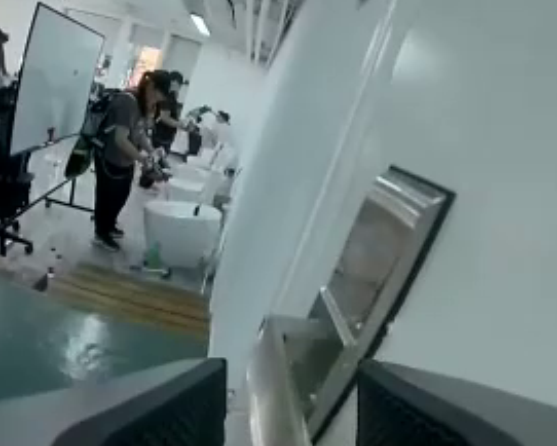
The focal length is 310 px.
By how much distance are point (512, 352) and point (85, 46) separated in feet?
8.847

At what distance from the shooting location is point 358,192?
0.826 feet

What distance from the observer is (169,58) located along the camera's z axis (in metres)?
4.388

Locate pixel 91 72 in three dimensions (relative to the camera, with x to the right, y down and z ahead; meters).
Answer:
(-1.506, -1.190, 2.148)

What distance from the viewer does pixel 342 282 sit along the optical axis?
21.3 centimetres

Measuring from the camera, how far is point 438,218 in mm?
147

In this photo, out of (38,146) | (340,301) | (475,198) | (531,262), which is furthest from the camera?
(38,146)

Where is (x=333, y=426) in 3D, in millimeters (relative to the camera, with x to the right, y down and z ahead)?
(35, 135, 182)

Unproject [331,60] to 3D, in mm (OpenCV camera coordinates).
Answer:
(113, -351, 616)

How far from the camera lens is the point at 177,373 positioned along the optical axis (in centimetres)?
7.9

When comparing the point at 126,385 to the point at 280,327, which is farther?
the point at 280,327

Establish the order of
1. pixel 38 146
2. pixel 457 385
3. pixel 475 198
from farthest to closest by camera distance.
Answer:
pixel 38 146
pixel 475 198
pixel 457 385

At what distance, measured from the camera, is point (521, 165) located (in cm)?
10.3

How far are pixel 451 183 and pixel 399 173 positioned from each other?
0.046m

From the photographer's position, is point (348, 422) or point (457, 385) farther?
point (348, 422)

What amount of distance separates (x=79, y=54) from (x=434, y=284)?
258.8 centimetres

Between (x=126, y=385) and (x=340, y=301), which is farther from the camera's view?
(x=340, y=301)

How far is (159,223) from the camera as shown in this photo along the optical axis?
2.401 metres

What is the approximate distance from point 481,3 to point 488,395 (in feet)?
0.669

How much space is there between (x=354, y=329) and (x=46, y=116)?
2.326 m

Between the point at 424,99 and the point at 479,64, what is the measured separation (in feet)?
0.165

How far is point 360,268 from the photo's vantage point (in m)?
0.196

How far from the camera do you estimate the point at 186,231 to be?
2474 mm
